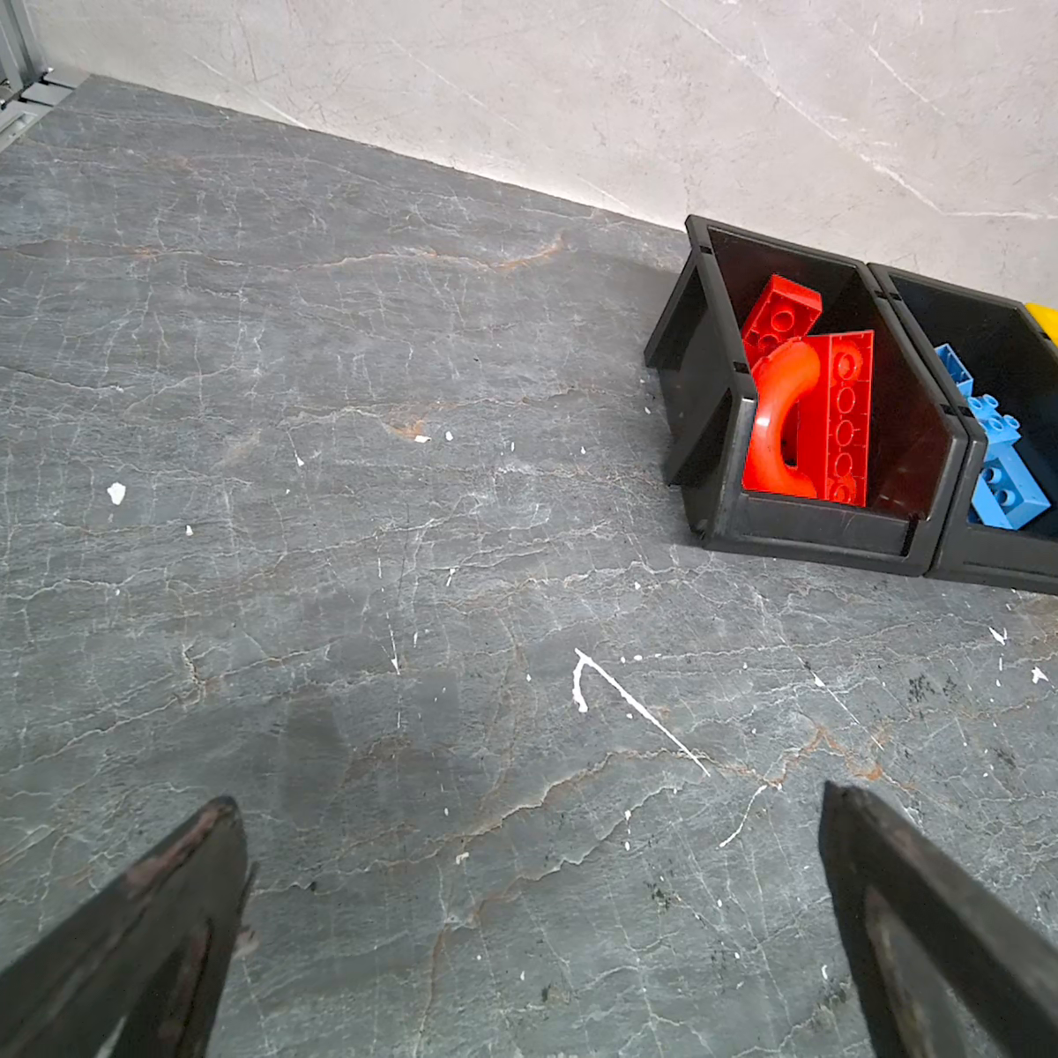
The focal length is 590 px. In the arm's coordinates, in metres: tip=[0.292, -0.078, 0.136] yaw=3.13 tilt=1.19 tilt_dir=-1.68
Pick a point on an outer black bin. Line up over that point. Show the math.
Outer black bin: pixel (823, 535)
Where the gripper would land: (445, 948)
Error right in the image ≈ 0.160 m
Error up in the image ≈ 0.150 m
Image right, in the arm's axes = (cos(yaw), sin(yaw)) = (cos(3.13), sin(3.13)) = (-1.000, 0.012)
Image up, in the arm's axes = (-sin(yaw), cos(yaw)) = (-0.012, -1.000)
Move = error right × image right + error up × image up = 0.160 × (-1.000, 0.012) + 0.150 × (-0.012, -1.000) = (-0.162, -0.148) m
New position = tip + move = (0.292, -0.078) + (-0.162, -0.148) = (0.130, -0.226) m
Distance to move = √((-0.162)² + (-0.148)²) = 0.219 m
Lined up before moving (within 0.02 m)? 0.219 ≥ 0.02, so no
